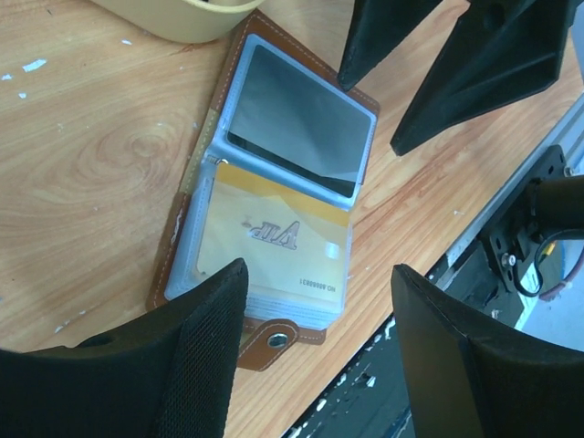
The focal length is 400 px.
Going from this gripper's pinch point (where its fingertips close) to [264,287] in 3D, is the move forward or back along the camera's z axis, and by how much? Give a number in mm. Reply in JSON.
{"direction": "forward", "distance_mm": 43}

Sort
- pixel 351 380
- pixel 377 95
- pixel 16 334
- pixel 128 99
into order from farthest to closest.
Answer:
pixel 377 95, pixel 351 380, pixel 128 99, pixel 16 334

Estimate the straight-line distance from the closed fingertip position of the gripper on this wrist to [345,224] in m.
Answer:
0.085

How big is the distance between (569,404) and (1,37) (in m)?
0.204

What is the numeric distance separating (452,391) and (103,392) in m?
0.064

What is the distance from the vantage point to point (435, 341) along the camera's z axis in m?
0.089

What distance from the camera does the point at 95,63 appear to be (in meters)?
0.175

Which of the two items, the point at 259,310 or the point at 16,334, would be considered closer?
the point at 16,334

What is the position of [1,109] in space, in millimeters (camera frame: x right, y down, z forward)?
(-109, -41, 156)

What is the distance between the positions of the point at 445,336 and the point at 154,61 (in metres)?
0.174

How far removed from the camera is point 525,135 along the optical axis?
1.306ft

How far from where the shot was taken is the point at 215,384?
4.09 inches

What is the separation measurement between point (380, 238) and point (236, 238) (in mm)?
117

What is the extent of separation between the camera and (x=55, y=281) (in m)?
0.162

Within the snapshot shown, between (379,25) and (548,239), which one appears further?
(548,239)

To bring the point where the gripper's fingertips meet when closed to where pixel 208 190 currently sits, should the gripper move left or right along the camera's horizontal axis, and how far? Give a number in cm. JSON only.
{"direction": "left", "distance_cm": 4.9}

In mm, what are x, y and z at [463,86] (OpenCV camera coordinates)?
(77, -59, 171)

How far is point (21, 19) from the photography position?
0.529ft

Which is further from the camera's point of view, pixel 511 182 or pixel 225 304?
pixel 511 182

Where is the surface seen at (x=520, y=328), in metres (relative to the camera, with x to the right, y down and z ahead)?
(0.226, 0.108, 0.370)

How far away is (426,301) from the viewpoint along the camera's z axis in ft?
0.330

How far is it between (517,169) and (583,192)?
0.229 feet

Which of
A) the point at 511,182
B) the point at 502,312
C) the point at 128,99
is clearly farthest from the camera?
the point at 511,182

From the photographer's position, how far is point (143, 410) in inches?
2.51

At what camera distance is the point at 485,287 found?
0.338 meters

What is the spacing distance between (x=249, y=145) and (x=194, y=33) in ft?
0.180

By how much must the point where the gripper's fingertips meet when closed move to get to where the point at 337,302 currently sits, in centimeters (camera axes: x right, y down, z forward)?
(1.4, 2.6, 6.8)
